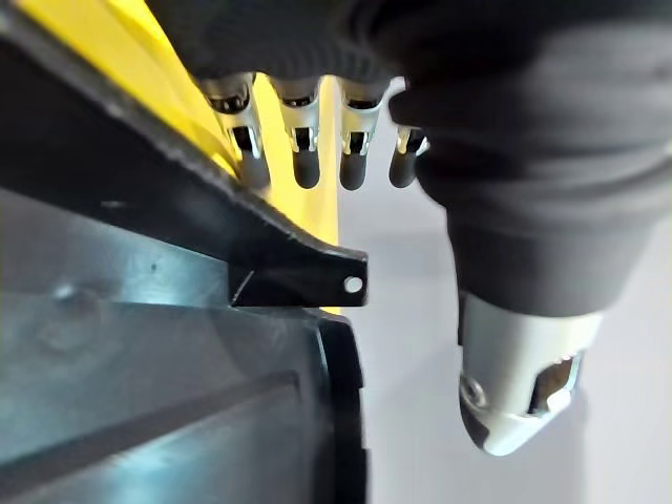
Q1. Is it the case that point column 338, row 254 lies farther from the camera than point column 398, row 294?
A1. no

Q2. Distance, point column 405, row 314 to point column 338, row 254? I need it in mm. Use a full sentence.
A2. Point column 405, row 314 and point column 338, row 254 are 438 millimetres apart.

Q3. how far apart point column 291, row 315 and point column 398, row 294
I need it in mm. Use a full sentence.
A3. Going straight from point column 291, row 315 to point column 398, row 294 covers 416 millimetres.

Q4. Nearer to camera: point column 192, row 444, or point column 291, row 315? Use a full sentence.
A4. Of point column 291, row 315 and point column 192, row 444, the one nearer the lens is point column 192, row 444.

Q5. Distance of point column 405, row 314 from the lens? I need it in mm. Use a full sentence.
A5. Along the camera's viewing axis, point column 405, row 314 is 516 millimetres out.

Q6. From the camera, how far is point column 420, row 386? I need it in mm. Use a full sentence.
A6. The distance from the camera to point column 420, row 386 is 495 millimetres.

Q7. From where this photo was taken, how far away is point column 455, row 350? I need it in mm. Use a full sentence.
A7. The distance from the camera to point column 455, row 350 is 499 millimetres.

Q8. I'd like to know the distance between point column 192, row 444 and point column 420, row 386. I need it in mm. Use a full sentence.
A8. The Euclidean distance from point column 192, row 444 to point column 420, row 386 measures 485 millimetres.

